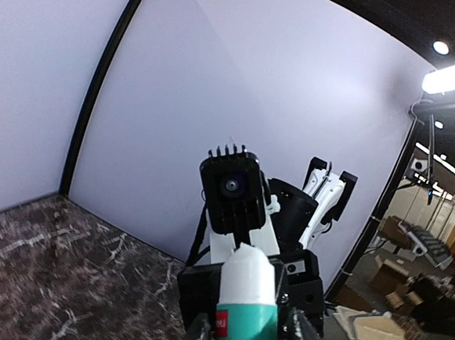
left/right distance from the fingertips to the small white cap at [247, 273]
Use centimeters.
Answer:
left: 0.1 centimetres
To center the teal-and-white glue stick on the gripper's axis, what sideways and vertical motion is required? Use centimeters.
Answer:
left: 0.2 centimetres, up: 0.8 centimetres
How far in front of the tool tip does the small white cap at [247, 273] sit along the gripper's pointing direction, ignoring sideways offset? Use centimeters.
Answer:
1.2 centimetres
